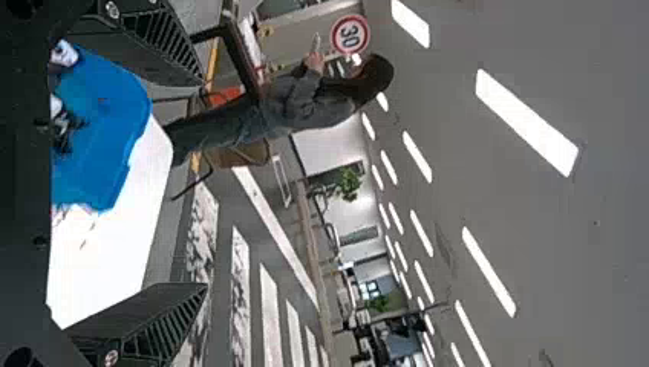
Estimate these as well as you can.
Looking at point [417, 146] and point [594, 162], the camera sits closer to point [594, 162].
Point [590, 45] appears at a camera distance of 1.97m.
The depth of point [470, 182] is 4.05m.
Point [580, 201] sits 2.42m from the camera.
